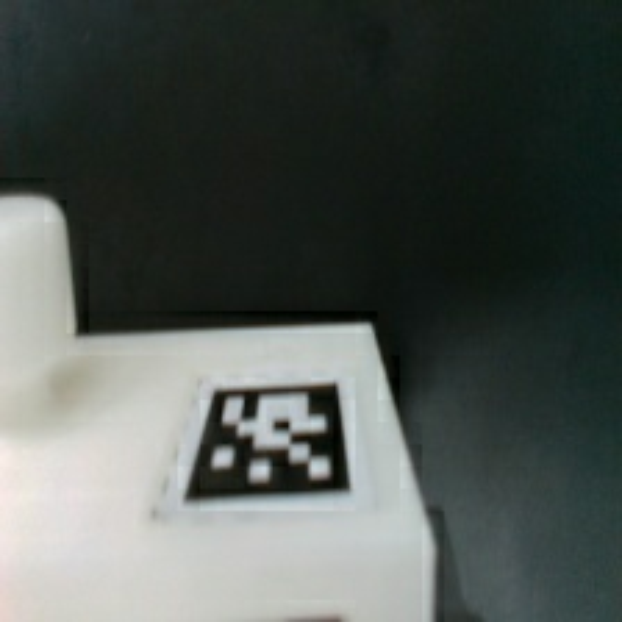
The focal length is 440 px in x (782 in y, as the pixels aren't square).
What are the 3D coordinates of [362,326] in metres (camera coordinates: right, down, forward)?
(0.010, 0.002, 0.090)

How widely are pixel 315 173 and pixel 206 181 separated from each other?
0.070 feet

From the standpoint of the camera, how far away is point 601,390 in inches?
3.72

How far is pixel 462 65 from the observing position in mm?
84

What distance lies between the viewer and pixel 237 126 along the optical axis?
85 millimetres

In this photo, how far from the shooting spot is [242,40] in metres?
0.083

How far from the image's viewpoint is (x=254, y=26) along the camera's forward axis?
0.082 m

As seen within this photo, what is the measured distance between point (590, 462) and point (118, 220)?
10.4 cm

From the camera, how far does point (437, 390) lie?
9.4cm

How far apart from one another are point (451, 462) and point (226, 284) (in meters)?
0.053

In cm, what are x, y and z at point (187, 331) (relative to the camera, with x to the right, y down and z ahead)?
(-2.6, 0.3, 9.1)

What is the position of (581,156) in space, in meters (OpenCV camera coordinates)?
(0.053, -0.017, 0.087)

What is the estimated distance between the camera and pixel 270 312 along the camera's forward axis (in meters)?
0.091

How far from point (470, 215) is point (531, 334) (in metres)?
0.020

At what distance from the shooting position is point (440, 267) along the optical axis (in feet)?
0.295

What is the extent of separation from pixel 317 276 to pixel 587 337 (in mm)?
57

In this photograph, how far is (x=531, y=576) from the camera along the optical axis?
0.101 metres
